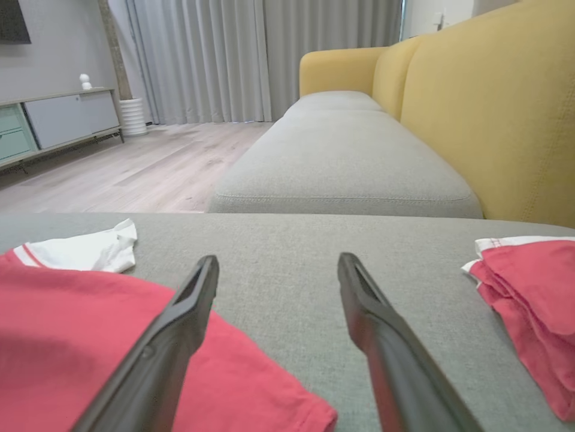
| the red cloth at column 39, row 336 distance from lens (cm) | 16 |
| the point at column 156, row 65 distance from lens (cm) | 355 |
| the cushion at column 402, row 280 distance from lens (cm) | 26 |
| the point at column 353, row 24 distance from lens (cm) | 313 |
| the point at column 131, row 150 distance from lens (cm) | 254 |
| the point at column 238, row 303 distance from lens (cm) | 23 |
